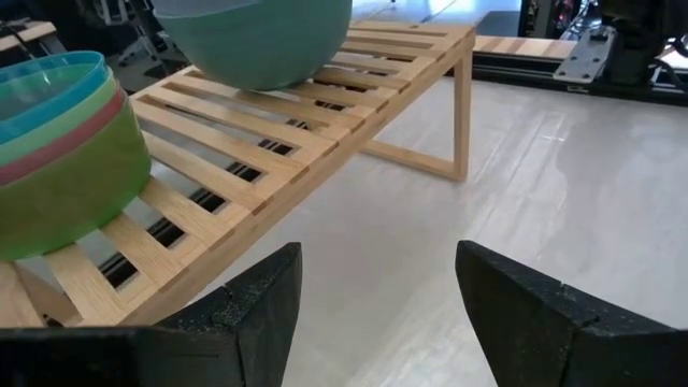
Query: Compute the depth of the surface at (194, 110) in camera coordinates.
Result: It's 0.296 m away.
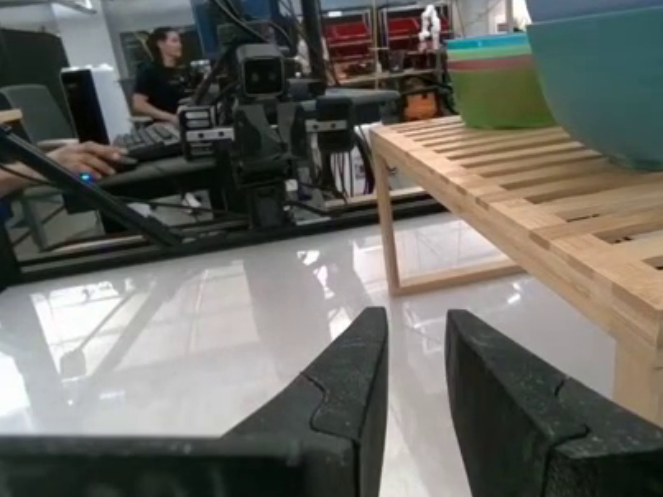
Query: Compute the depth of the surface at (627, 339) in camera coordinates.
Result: It's 0.151 m away.
